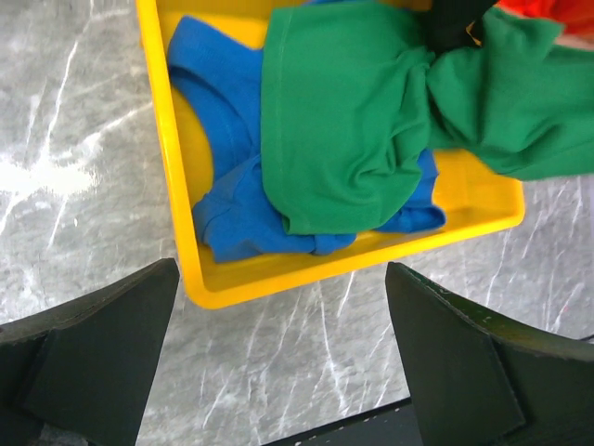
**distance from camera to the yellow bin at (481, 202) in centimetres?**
Roughly 43.7 centimeters from the viewpoint.

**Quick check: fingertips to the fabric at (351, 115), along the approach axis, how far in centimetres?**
Something like 17.7 centimeters.

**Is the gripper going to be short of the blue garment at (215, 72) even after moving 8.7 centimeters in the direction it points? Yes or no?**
Yes.

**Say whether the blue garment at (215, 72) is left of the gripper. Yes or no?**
Yes.

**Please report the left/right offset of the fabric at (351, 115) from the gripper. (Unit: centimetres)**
Looks like 4.9 centimeters to the right.

